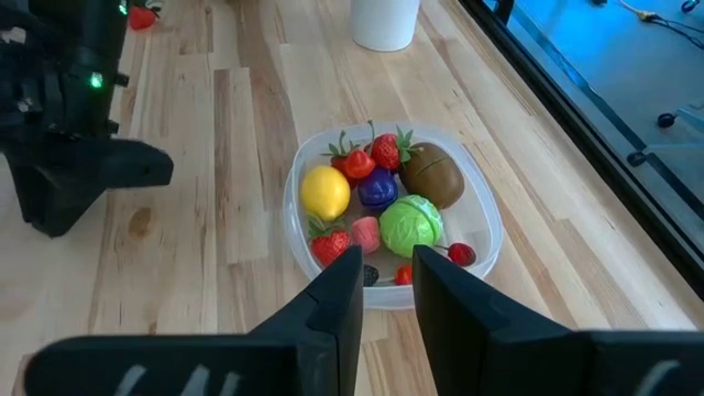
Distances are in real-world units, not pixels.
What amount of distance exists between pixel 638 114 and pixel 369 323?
2.449 meters

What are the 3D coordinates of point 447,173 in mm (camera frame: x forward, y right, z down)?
(310, 78, -23)

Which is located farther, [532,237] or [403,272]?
[532,237]

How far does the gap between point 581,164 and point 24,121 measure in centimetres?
49.5

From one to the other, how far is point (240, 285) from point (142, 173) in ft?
0.369

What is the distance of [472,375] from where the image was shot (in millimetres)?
64

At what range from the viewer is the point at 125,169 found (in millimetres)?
240

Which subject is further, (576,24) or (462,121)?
(576,24)

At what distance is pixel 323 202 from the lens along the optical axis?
0.984ft

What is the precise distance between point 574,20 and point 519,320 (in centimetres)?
338.7

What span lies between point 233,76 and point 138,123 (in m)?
0.127

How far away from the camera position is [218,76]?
44.9 cm

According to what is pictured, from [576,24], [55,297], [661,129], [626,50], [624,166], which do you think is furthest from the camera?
[576,24]

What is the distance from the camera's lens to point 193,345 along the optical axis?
35 millimetres

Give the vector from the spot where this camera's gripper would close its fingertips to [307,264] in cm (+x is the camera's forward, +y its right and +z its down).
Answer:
(19.1, -5.2, 3.5)

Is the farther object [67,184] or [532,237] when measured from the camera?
[532,237]

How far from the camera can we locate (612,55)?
2.422 meters

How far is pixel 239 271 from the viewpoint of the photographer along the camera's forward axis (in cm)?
29.8

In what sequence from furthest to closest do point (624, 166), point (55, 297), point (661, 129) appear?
1. point (661, 129)
2. point (624, 166)
3. point (55, 297)

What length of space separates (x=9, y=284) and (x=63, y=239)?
46 mm

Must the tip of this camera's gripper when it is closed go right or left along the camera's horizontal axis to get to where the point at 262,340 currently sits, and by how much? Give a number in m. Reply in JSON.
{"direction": "left", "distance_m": 0.020}

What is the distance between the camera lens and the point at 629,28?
8.757 ft

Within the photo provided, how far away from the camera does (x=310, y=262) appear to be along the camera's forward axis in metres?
0.291

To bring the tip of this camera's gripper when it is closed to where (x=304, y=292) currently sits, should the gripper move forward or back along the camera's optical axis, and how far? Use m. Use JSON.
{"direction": "back", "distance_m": 0.034}

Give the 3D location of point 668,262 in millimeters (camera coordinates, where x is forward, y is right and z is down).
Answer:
(336, 295, 59)

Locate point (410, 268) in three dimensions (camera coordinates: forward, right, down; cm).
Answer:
(29.2, 4.4, 5.6)

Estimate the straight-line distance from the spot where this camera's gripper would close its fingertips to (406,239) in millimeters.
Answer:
180
